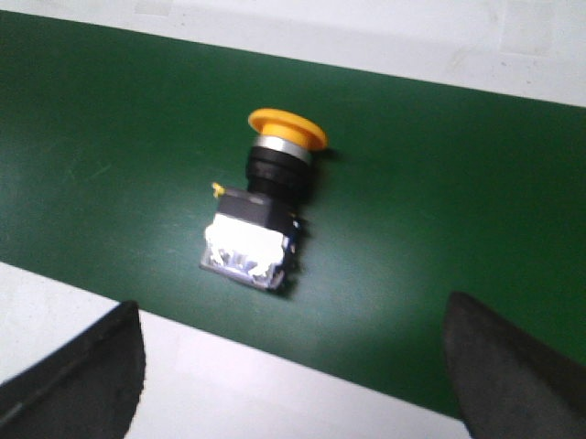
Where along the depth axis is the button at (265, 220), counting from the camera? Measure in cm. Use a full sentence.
Relative to the camera, the button at (265, 220) sits at a depth of 20.2cm.
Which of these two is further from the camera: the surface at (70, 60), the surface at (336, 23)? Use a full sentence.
Between the surface at (70, 60) and the surface at (336, 23), the object deeper in the scene is the surface at (336, 23).
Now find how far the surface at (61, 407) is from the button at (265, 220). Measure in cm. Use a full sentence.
The distance separating the button at (265, 220) and the surface at (61, 407) is roughly 13.1cm.
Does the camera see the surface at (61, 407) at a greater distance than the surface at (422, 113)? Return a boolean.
False
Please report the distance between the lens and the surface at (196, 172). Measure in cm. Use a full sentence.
The range from the camera to the surface at (196, 172) is 24.2cm.
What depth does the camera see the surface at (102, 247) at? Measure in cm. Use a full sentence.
By my estimate, the surface at (102, 247) is 23.8cm from the camera.
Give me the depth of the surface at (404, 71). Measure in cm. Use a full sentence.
Looking through the camera, the surface at (404, 71) is about 31.1cm away.
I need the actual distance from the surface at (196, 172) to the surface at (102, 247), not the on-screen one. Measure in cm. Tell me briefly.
Straight-line distance, the surface at (196, 172) to the surface at (102, 247): 6.3cm.
